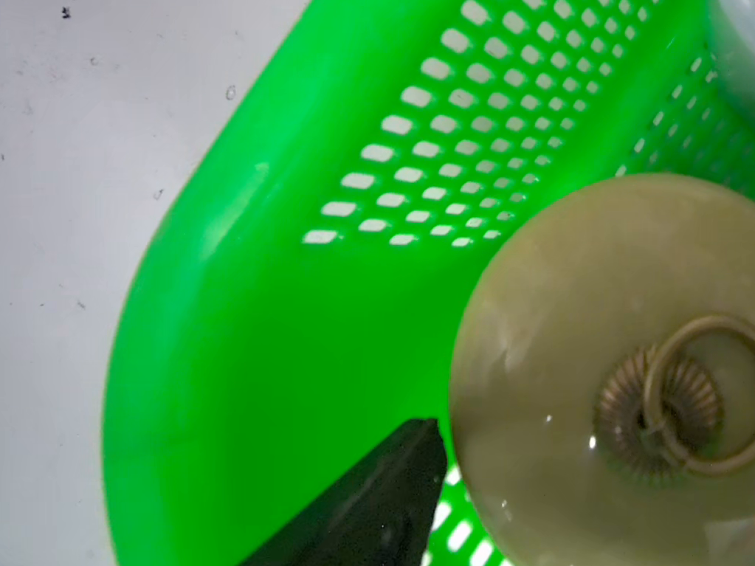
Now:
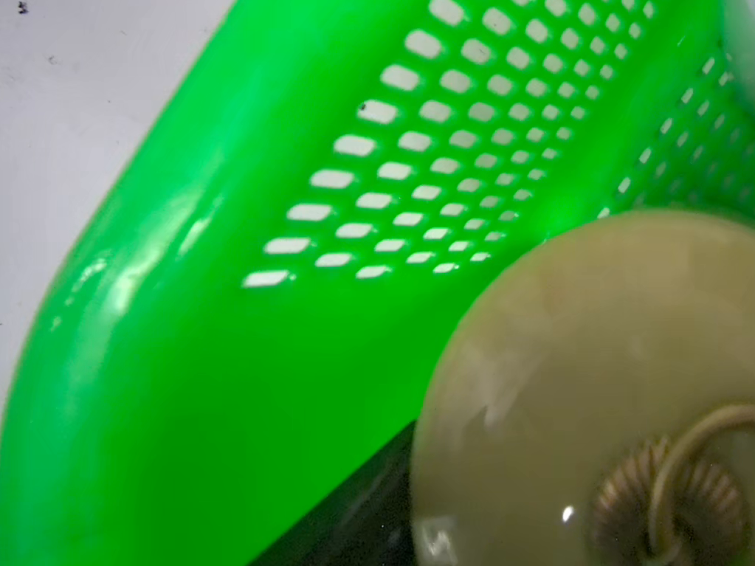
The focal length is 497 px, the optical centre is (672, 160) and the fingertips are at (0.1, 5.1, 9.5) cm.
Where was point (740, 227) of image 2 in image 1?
[718, 188]
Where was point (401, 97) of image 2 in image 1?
[435, 84]
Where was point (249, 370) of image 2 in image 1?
[303, 318]
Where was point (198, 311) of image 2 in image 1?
[269, 261]
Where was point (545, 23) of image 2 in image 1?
[553, 25]
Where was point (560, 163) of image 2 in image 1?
[563, 151]
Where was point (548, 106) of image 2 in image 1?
[554, 98]
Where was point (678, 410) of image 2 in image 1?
[665, 321]
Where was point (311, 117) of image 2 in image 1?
[365, 99]
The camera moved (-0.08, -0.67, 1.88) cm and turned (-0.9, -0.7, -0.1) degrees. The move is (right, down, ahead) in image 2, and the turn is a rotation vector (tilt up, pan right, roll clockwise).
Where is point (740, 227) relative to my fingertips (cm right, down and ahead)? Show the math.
Match in image 1: (718, 188)
Lens distortion: small
Without the rotation = (718, 188) rotated by (0.9, 0.7, 0.1) degrees = (724, 180)
Disparity in y = 180 - 227 = -47 px
Pixels from centre = 180 - 160 = 20 px
Depth = (focal length * move down - pixels from centre * move ahead) / disparity = (497 * (-0.67) - 20 * 1.88) / (-47) = (-332.99 - 37.6) / (-47) = -370.59 / (-47) = 7.9 cm
Right of the camera = (x - centre x) * depth / focal length = (740 - 672) * 7.9 / 497 = 1.1 cm
Down from the camera = (y - centre y) * depth / focal length = (227 - 160) * 7.9 / 497 = 1.1 cm
From the fingertips = (right, down, depth) - fingertips = (1.1, 1.1, 7.9) - (0.1, 5.1, 9.5) = (1.0, -4.0, -1.6) cm
Is that point where the fingertips would close? no
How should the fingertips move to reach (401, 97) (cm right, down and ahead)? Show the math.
Match in image 1: (435, 84)
Lens distortion: small
Without the rotation = (435, 84) rotated by (0.9, 0.7, 0.1) degrees = (442, 76)
Disparity in x = 442 - 401 = 41 px
Pixels from centre = 442 - 672 = -230 px
Depth = (focal length * move right - pixels from centre * move ahead) / disparity = (497 * (-0.08) - (-230) * 1.88) / 41 = (-39.76 - (-432.4)) / 41 = 392.64 / 41 = 9.6 cm
Right of the camera = (x - centre x) * depth / focal length = (401 - 672) * 9.6 / 497 = -5.2 cm
Down from the camera = (y - centre y) * depth / focal length = (97 - 160) * 9.6 / 497 = -1.2 cm
From the fingertips = (right, down, depth) - fingertips = (-5.2, -1.2, 9.6) - (0.1, 5.1, 9.5) = (-5.3, -6.3, 0.1) cm
Is that point where the fingertips would close? no
